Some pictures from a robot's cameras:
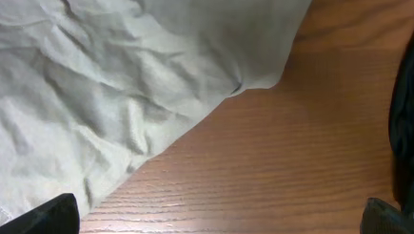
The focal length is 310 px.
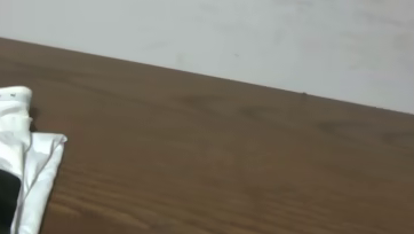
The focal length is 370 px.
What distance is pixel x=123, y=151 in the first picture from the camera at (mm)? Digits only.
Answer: 280
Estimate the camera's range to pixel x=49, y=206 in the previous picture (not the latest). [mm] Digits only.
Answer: 90
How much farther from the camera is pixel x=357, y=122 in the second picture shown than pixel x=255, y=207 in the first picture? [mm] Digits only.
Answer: 290
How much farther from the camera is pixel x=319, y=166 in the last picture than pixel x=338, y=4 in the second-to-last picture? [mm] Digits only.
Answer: 158
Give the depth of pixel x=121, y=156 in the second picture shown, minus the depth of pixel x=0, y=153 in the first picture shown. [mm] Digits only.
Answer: 118
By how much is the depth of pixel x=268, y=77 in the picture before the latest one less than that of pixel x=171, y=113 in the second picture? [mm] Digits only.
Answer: 208
